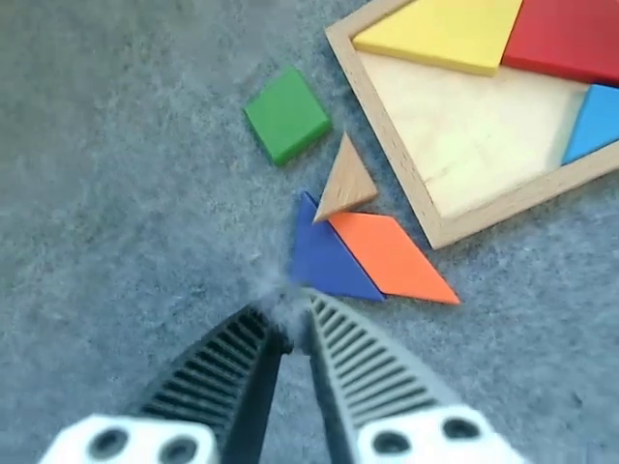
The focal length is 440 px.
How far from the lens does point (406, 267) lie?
0.194 m

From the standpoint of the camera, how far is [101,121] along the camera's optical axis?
0.886ft

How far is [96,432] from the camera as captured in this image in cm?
7.3

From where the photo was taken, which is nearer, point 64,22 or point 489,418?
point 489,418

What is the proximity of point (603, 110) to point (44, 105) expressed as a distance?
31.4 centimetres

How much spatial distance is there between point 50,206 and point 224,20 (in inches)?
6.20

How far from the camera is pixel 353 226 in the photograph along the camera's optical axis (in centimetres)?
20.3

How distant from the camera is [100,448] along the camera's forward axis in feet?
0.237

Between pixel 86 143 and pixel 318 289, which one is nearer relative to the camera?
pixel 318 289

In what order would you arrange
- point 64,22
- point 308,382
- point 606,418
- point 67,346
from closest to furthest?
point 606,418, point 308,382, point 67,346, point 64,22

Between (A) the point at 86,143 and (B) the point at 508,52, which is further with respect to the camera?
(A) the point at 86,143

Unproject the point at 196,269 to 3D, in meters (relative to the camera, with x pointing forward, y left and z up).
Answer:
(0.238, 0.062, -0.020)

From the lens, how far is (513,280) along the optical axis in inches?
7.44

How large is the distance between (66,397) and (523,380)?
247 mm

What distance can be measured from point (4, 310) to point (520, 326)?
30.1cm

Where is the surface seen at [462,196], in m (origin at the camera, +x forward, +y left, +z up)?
(0.196, -0.068, 0.016)

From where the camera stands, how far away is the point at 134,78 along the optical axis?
26.5cm

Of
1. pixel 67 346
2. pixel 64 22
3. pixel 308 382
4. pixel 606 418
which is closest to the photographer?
pixel 606 418

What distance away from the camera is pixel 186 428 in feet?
0.246

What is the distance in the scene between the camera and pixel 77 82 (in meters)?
0.280

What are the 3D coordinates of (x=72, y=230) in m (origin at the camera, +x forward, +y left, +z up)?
(0.269, 0.146, 0.001)

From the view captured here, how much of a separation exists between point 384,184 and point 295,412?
0.119 metres

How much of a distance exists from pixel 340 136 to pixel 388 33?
2.06 inches
